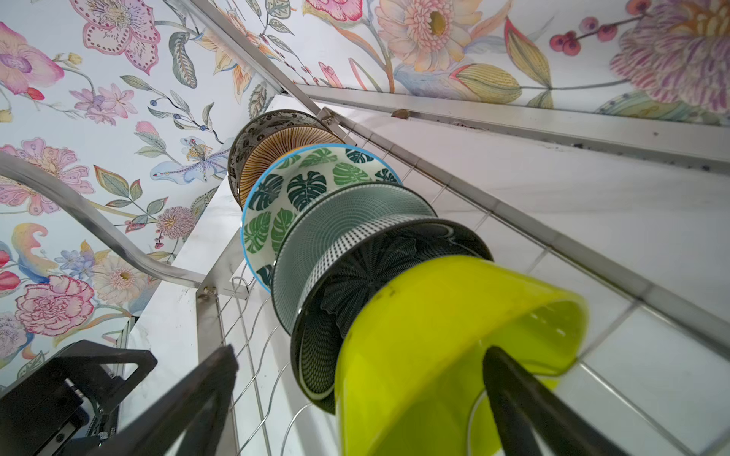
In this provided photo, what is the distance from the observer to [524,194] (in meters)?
0.19

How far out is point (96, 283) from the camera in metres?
0.65

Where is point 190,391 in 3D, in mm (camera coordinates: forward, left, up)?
(72, 47, -46)

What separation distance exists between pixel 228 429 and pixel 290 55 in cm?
58.0

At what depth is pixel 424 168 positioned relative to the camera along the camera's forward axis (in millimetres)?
261

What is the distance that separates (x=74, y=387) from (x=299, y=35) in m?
0.49

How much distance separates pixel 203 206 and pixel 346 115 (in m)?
0.53

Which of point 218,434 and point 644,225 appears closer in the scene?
point 218,434

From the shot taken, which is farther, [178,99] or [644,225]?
[178,99]

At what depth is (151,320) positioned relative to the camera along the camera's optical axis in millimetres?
605

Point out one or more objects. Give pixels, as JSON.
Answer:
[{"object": "glossy lime-green bowl", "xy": [446, 316]}]

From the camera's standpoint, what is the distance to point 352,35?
327mm

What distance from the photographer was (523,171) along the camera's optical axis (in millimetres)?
199

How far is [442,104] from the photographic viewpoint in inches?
12.09

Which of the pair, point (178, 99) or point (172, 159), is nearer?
point (178, 99)

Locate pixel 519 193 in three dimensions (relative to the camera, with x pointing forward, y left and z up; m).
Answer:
(0.193, -0.123, 0.018)

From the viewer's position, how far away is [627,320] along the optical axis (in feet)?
0.44

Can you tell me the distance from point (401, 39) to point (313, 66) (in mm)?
263
